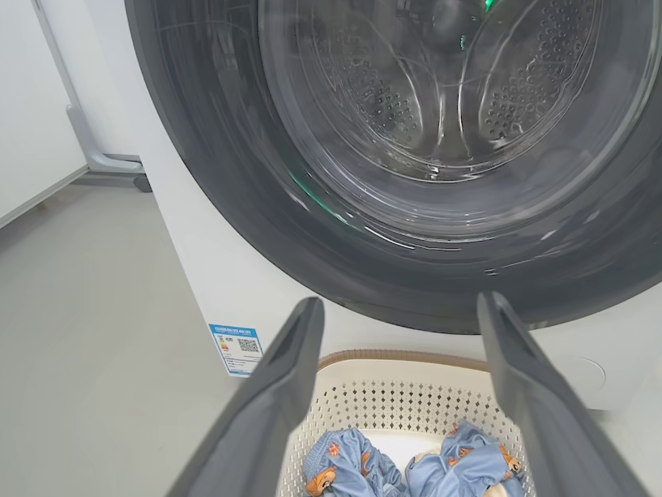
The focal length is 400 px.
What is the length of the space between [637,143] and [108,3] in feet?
1.486

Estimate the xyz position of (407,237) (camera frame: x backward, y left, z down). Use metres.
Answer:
(-0.402, -0.078, -0.011)

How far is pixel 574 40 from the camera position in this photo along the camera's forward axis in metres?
0.309

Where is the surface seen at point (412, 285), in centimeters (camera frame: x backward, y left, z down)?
(-41.6, -8.6, 4.0)

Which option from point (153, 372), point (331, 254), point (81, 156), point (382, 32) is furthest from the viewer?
point (81, 156)

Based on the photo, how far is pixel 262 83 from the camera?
371 mm

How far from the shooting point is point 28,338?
0.777m

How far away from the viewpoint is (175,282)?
2.890 feet

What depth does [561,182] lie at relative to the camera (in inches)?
13.81

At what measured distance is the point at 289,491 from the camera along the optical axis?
1.459 feet

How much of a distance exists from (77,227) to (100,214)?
6.9 cm

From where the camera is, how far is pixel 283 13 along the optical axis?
1.126 ft

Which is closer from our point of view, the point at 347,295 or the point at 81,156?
the point at 347,295

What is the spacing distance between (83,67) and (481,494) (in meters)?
1.243

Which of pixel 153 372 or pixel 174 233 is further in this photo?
pixel 153 372

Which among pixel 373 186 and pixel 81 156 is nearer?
pixel 373 186

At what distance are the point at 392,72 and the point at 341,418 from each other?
1.392 feet

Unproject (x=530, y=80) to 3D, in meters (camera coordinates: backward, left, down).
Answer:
(-0.346, -0.182, -0.155)

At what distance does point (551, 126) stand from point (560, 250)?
118 mm

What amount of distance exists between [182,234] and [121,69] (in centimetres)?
18.6

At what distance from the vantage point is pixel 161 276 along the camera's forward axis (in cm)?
90.0

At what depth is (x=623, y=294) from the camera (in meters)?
0.347

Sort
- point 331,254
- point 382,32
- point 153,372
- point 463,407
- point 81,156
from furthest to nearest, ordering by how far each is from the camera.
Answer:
point 81,156
point 153,372
point 463,407
point 331,254
point 382,32
